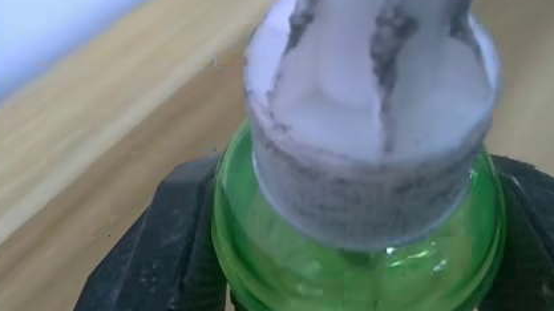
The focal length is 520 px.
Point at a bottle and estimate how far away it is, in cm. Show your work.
Position in the image: (359, 213)
Opposite edges: (246, 93), (498, 93)
Span in pixels = 498 − 246 = 252 px
Actual span ≈ 2.8 cm
Distance = focal length × actual span ÷ span in pixels = 520 × 2.8 ÷ 252 = 5.8 cm
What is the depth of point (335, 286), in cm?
6.3
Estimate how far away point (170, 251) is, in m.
0.064
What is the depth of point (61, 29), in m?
0.250
